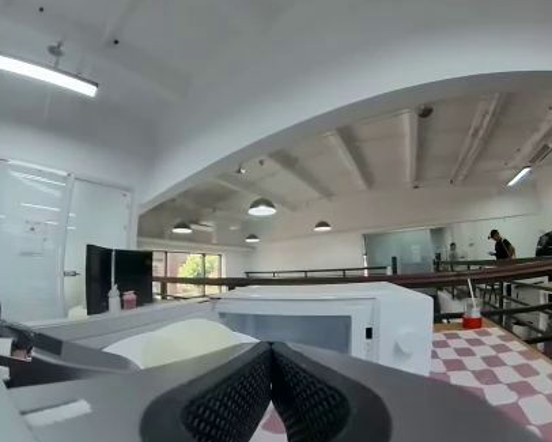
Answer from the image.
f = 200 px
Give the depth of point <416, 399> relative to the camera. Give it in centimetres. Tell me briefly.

Point <416, 399> sits 4.4 centimetres from the camera.

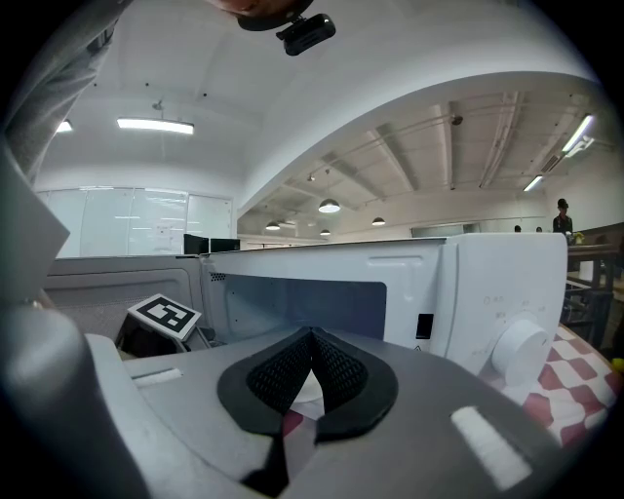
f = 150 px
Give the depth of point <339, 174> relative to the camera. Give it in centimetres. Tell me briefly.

Point <339, 174> sits 360.8 centimetres from the camera.

